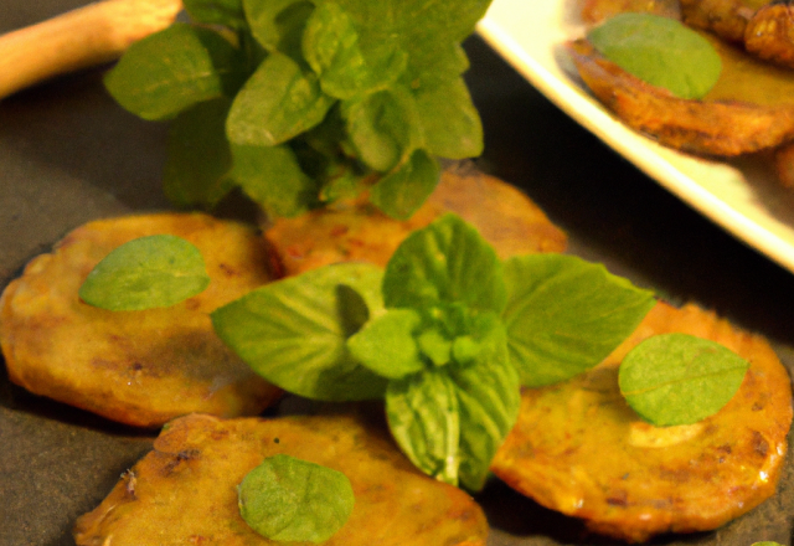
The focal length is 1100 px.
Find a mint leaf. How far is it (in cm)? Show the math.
Location: (307, 331)
Endpoints: (215, 329), (381, 310)
Size in the image = sqrt((381 - 215)^2 + (329 - 310)^2) = 167 px
True size: about 2.9 cm
Depth = focal length * true size / size in the image = 1100 * 2.9 / 167 = 19.1 cm
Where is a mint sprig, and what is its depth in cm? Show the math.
Location: (432, 338)
Endpoints: (231, 345), (640, 319)
Size in the image = sqrt((640 - 231)^2 + (345 - 319)^2) = 410 px
True size: about 6.8 cm
Depth = focal length * true size / size in the image = 1100 * 6.8 / 410 = 18.2 cm
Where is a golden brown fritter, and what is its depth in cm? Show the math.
Location: (387, 233)
Endpoints: (268, 238), (541, 211)
Size in the image = sqrt((541 - 268)^2 + (238 - 211)^2) = 274 px
True size: about 5.7 cm
Depth = focal length * true size / size in the image = 1100 * 5.7 / 274 = 22.9 cm
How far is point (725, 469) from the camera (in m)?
0.192
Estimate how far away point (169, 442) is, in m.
0.189
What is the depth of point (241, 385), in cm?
20.3
